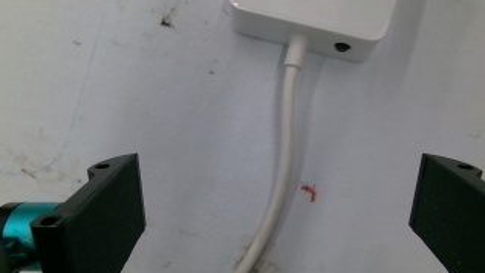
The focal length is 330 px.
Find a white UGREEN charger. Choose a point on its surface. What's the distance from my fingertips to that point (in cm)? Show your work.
Where the fingertips would meet: at (276, 189), depth ~ 11.4 cm
White UGREEN charger: at (338, 13), depth ~ 17.1 cm
Forward = object depth - fingertip depth = 17.1 - 11.4 = 5.7 cm
Right of the fingertips ~ 3.7 cm
Down from the fingertips ~ -8.7 cm
Straight-line distance = sqrt(forward**2 + right**2 + down**2) = sqrt(5.7**2 + 3.7**2 + (-8.7)**2) = 11.0 cm
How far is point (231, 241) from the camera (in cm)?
19.8
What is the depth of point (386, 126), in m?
0.196
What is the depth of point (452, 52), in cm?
19.6
